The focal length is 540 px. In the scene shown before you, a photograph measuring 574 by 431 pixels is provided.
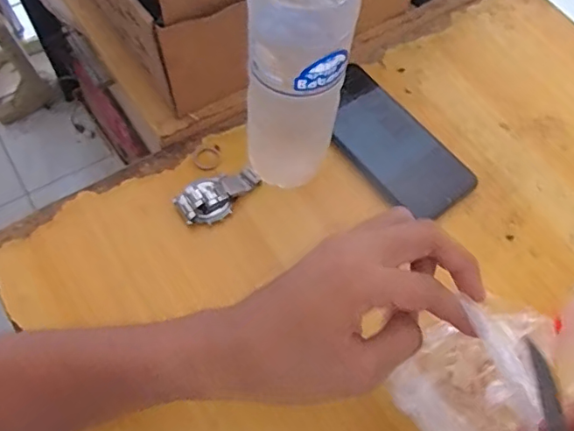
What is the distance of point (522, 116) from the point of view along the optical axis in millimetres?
489

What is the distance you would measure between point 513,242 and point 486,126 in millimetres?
117

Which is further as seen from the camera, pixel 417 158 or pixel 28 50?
pixel 28 50

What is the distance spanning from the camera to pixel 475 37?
21.01 inches

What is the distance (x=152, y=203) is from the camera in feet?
1.405

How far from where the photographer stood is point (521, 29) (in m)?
0.545

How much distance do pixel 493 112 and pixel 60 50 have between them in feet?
3.557

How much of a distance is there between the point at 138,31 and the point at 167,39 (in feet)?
0.218

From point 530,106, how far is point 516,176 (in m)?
0.080

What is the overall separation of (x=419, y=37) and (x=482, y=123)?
110mm

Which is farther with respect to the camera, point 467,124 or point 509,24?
point 509,24

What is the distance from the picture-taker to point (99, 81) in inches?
22.62

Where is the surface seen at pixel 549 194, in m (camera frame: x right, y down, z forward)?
(0.225, -0.018, 0.454)

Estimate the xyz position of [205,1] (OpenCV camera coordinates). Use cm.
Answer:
(-5.7, -14.9, 37.4)

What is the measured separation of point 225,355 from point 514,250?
266mm

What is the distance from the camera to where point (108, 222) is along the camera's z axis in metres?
0.420

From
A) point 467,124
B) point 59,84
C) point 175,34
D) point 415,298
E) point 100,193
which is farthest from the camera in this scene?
point 59,84

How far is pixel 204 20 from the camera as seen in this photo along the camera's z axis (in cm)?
37.9

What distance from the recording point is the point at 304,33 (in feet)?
0.985

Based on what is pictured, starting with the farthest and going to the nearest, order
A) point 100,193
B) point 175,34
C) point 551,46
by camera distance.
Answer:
point 551,46 > point 100,193 > point 175,34

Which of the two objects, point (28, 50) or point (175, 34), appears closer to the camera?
point (175, 34)

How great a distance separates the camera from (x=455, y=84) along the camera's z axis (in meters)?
0.503

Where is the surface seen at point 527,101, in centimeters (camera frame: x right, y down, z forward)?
(22.6, -10.7, 49.7)
